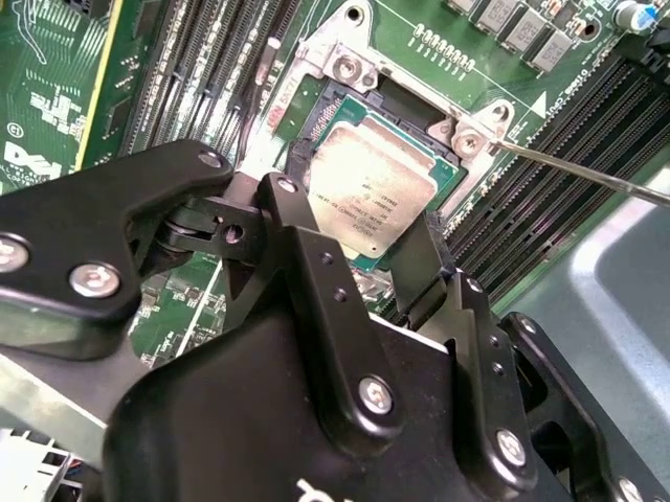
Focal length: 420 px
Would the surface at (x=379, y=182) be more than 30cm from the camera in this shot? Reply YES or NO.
NO.

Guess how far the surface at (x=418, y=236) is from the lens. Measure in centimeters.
Roughly 14.3cm.

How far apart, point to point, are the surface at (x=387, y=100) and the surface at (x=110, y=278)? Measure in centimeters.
Close to 10.0cm.

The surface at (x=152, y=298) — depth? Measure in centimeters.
The camera is 18.3cm from the surface at (x=152, y=298).

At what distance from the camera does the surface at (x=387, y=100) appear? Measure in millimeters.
132mm or so.

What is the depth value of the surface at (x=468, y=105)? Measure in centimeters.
Its depth is about 13.3cm.

